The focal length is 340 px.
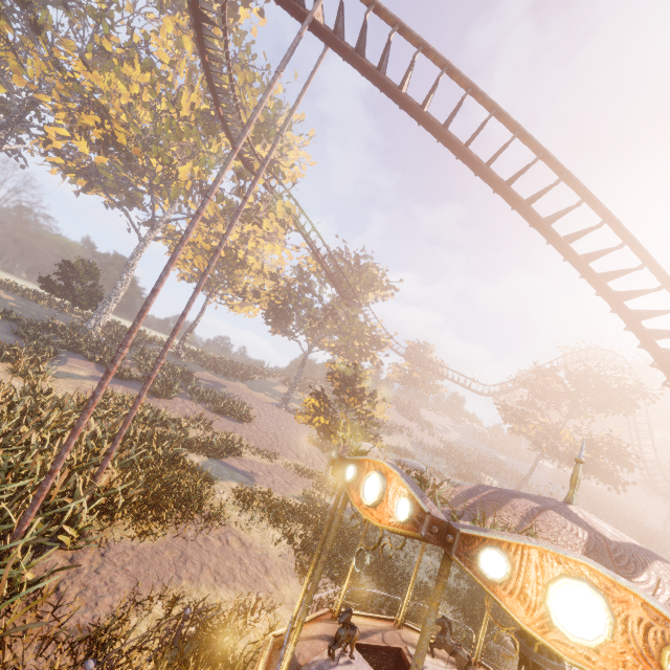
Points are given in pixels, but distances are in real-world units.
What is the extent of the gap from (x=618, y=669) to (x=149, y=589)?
27.3ft

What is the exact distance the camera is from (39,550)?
672cm

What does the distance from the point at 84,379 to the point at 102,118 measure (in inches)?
793

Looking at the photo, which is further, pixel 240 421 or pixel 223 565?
pixel 240 421

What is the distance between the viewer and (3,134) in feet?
91.2

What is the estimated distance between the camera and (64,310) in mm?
35062

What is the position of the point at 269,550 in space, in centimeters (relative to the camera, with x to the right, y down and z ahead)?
(-207, 680, 1059)

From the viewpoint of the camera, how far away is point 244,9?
35.0 metres

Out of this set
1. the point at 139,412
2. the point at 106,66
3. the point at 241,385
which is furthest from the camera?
the point at 241,385

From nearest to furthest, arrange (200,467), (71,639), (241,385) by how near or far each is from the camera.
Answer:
(71,639)
(200,467)
(241,385)

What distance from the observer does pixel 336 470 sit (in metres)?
5.01

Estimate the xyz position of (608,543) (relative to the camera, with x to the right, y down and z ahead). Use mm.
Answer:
(3467, 2645, 4242)

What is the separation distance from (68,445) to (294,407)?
107ft

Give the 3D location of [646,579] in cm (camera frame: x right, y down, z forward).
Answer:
(361, 283, 388)

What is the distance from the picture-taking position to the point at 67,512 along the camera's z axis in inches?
305

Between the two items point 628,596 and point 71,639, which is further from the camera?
point 71,639

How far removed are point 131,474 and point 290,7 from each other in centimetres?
1589

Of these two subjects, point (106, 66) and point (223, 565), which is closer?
point (223, 565)

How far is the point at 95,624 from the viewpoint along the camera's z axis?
6.05 metres

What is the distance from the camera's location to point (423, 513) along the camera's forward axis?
3.25 m

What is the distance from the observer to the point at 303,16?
10633 millimetres

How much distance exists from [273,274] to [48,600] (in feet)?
118

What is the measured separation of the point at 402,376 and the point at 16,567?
5539 cm
